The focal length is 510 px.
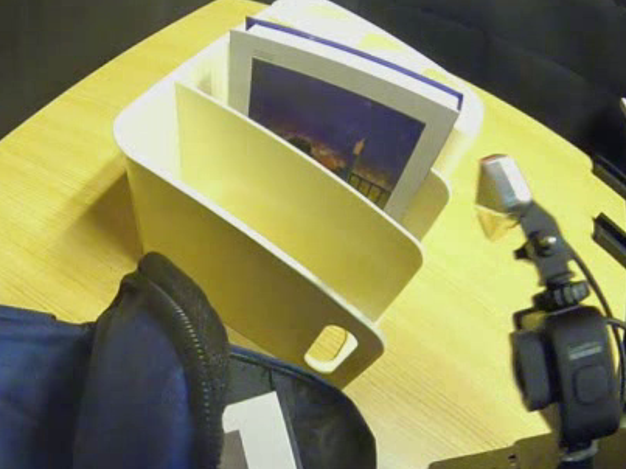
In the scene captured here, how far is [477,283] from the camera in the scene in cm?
53.5

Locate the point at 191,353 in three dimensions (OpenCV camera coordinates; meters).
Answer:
(-0.030, 0.033, 0.117)

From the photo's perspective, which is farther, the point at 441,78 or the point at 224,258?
the point at 441,78

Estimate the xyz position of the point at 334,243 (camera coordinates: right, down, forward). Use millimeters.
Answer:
(18, 7, 414)

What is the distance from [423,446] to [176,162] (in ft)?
1.158

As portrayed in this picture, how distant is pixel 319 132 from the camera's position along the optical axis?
36.7 cm

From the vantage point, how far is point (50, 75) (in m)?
0.516

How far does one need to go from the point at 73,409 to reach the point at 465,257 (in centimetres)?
44.4

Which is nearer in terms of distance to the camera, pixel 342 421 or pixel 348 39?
pixel 342 421

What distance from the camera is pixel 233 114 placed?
35.8cm

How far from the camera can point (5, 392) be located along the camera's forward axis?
255mm

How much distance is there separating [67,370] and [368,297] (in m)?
0.265

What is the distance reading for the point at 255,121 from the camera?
385 mm

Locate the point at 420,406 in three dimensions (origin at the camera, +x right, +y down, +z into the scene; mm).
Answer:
(109, 163, 431)

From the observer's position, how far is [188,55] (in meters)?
0.683

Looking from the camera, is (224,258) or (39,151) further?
(39,151)

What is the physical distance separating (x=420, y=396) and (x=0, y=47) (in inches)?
21.27

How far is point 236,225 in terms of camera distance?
0.304m

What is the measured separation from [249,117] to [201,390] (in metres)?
0.309

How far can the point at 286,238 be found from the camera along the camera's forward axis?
443 mm

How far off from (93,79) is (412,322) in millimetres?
512
